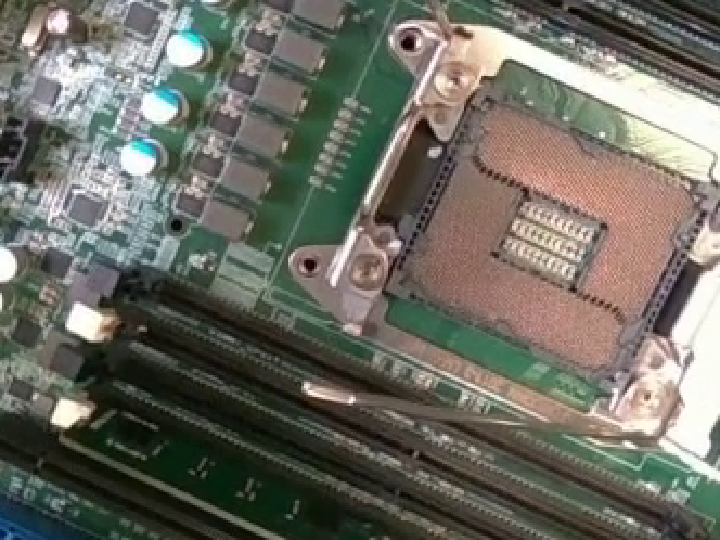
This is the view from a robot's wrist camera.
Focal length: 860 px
Depth to the surface at 139,369, please. Measure in mm. Just the number.
=> 198
Estimate depth: the surface at 243,493. Measure in mm. Just the number.
=> 185
depth from camera for the surface at 87,83
Measure in mm. Just the number.
=> 196
What distance separates the surface at 230,441 from the camera, in mm? Just the number.
=> 200
